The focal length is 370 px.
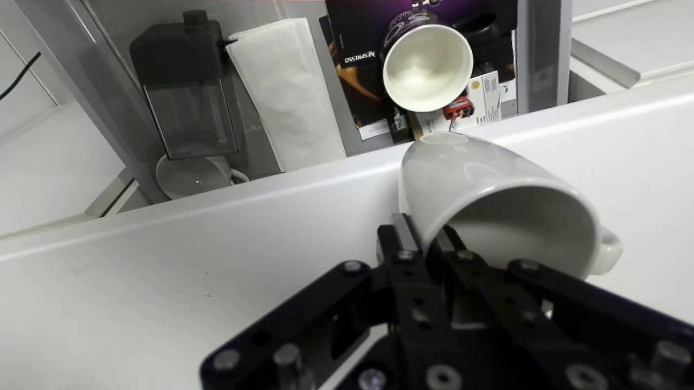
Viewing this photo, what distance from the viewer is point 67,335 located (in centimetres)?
47.6

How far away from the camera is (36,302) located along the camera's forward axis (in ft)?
1.434

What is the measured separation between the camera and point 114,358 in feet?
1.660

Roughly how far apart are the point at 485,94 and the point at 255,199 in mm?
302

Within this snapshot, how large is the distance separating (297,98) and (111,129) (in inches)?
9.12

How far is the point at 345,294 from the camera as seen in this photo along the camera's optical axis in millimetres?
108

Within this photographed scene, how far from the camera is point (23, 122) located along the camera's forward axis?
102.8cm

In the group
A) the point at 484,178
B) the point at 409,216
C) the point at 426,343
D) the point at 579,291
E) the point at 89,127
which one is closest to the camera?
the point at 426,343

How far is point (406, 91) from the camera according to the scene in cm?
44.0

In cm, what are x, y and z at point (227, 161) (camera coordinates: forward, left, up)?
(53.4, 16.4, 4.8)

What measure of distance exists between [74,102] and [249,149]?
874mm

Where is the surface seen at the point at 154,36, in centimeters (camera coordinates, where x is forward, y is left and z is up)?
(38.9, 19.6, 16.6)

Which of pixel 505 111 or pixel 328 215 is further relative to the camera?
pixel 505 111

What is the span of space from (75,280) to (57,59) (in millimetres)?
244

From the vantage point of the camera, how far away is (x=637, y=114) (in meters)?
0.292

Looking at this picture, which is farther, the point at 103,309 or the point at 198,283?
the point at 103,309

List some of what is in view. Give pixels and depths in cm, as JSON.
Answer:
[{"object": "white mug", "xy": [466, 168], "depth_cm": 16.4}, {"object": "table", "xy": [216, 271], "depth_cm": 40.4}]

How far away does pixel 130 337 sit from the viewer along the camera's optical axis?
1.572 ft
